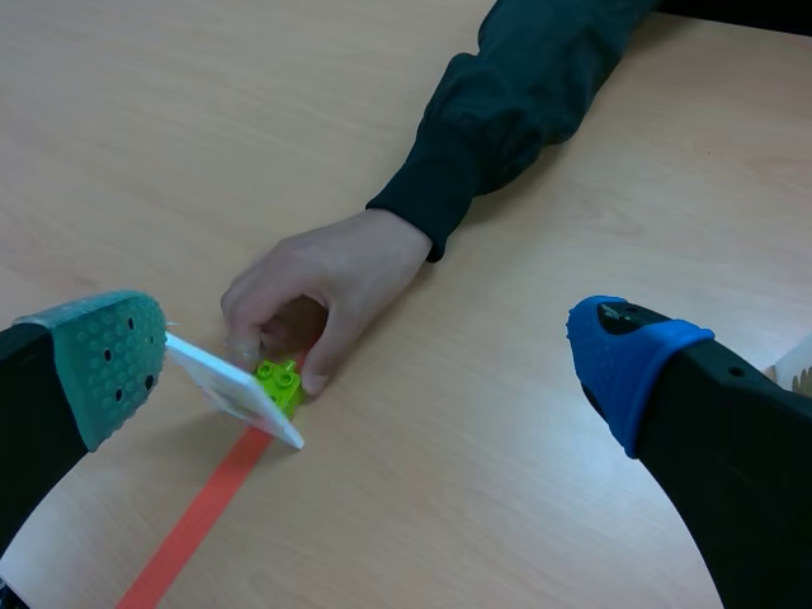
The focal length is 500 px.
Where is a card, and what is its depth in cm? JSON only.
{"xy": [235, 387], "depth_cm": 25.9}
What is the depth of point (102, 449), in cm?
32.9
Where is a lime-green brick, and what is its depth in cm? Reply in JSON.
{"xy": [277, 385], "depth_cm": 32.6}
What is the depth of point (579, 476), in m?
0.30
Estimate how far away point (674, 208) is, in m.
0.39
